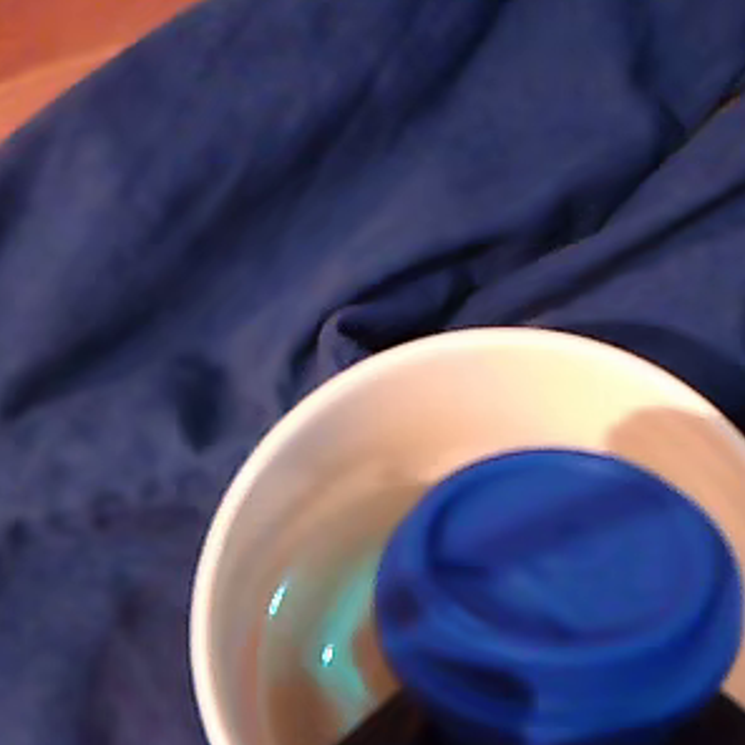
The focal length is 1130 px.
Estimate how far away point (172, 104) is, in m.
0.212
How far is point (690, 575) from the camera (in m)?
0.100
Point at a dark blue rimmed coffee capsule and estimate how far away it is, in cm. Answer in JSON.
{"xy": [557, 595], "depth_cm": 9.8}
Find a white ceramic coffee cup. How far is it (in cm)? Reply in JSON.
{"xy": [434, 406], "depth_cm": 16.5}
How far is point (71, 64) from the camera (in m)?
0.257
